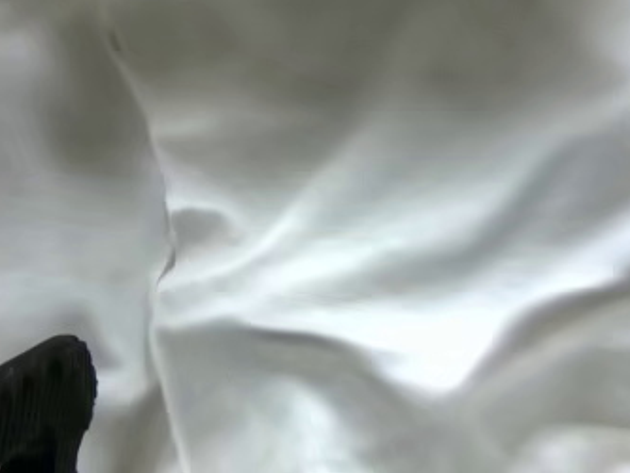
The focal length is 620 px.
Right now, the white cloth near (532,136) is 96 mm from the gripper tips.
